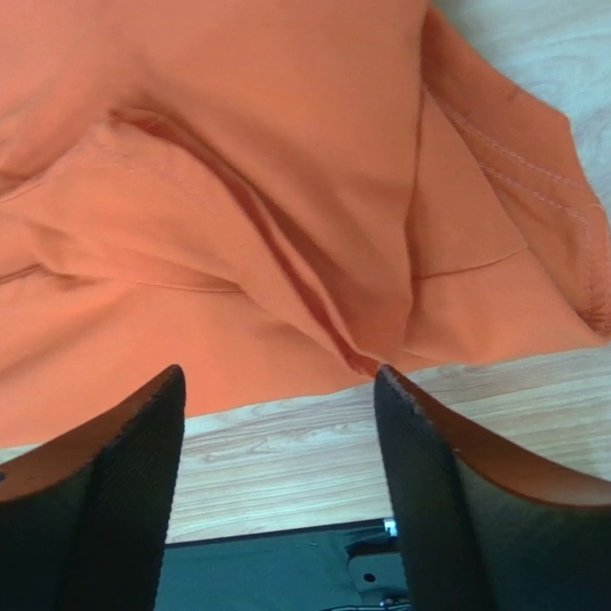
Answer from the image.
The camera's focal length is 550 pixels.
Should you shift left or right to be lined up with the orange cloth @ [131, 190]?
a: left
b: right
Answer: a
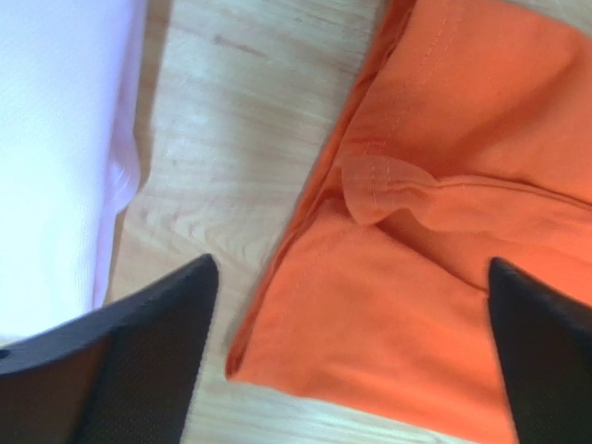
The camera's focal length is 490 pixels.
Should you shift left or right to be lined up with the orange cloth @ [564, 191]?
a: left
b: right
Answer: b
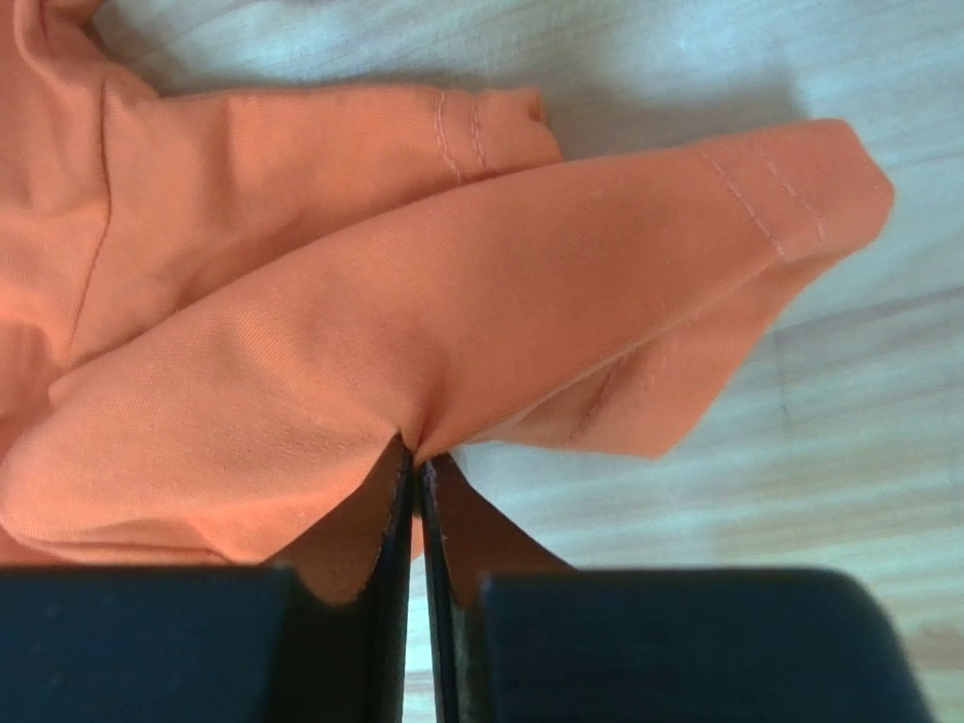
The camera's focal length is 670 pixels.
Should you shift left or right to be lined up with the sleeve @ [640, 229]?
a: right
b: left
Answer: a
